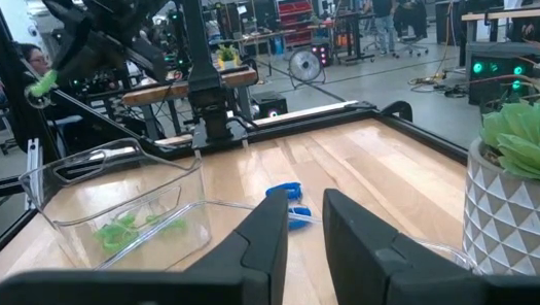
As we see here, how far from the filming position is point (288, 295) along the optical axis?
1.076ft

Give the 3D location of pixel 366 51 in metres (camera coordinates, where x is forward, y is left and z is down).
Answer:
(4.607, -1.335, -1.397)

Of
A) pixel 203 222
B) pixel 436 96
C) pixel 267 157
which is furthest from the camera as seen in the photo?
pixel 436 96

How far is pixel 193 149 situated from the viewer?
784 millimetres

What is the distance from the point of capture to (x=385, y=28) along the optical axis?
177.96 inches

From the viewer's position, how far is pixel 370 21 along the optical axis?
449.0 cm

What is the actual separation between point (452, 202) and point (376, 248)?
431 millimetres

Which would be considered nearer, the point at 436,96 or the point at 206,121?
the point at 206,121

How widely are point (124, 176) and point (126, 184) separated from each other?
0.068 ft

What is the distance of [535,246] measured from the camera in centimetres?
22.9

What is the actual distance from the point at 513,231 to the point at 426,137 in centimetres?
42.8

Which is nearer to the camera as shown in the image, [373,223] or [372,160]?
[373,223]

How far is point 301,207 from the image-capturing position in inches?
19.05

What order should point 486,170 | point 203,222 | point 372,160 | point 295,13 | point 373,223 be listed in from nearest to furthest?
point 373,223 → point 486,170 → point 203,222 → point 372,160 → point 295,13

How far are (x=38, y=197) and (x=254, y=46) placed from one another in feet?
13.252

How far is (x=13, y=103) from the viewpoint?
0.695 meters

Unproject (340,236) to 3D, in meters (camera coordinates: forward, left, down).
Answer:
(0.084, -0.018, 0.021)

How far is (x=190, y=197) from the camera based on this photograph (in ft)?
1.279

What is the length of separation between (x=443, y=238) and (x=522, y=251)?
13.5cm

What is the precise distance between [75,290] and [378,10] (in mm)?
5029

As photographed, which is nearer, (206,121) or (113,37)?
(113,37)

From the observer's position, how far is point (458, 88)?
3411 millimetres

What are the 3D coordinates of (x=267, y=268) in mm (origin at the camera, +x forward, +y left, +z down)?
(61, 0, 21)
